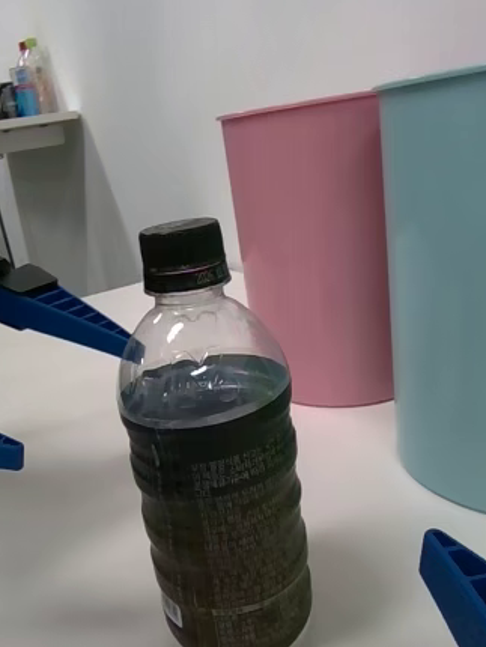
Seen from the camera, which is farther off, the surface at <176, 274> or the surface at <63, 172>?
My answer is the surface at <63, 172>.

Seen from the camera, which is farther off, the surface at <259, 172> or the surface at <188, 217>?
My answer is the surface at <188, 217>.

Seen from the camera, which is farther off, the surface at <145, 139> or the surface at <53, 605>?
My answer is the surface at <145, 139>.

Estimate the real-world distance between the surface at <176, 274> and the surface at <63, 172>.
That's roughly 1737 mm.

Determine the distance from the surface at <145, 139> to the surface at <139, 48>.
The distance is about 159 mm.

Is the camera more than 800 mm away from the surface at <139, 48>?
Yes.

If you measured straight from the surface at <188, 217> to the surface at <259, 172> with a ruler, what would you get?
About 694 mm apart.

